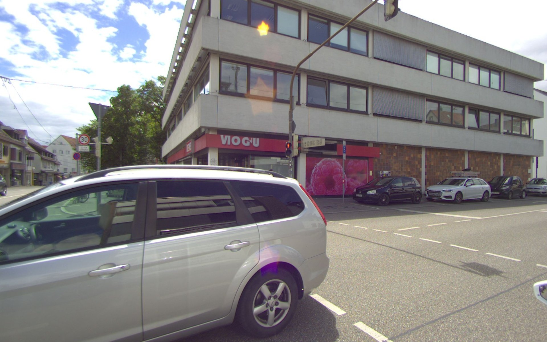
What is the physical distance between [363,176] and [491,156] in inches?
597

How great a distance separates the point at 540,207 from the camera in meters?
12.9

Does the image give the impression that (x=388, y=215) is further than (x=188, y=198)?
Yes

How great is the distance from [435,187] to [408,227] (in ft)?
33.5

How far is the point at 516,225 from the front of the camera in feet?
26.2

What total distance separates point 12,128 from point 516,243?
203ft

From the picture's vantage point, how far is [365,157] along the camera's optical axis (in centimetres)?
1866

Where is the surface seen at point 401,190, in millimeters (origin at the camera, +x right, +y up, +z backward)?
(6618, -899, -14762)

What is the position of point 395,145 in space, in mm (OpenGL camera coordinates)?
(8484, 1888, -19829)

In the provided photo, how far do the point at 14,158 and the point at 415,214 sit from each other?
57.0m

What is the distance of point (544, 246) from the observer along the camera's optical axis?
5803 mm

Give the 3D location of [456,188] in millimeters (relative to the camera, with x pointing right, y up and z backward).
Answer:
(10340, -842, -16030)

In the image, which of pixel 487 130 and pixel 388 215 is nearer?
pixel 388 215

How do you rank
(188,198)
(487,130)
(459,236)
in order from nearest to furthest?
(188,198) → (459,236) → (487,130)

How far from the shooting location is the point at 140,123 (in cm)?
4811

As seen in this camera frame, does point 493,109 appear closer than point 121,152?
Yes

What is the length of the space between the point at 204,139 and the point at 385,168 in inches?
479

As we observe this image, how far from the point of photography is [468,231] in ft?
23.3

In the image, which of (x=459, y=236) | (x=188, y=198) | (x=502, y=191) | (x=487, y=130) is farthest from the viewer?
(x=487, y=130)

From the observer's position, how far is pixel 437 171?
21.9 metres

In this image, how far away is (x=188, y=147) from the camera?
16787 mm

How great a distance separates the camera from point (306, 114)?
52.2 feet

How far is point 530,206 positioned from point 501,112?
55.9 feet
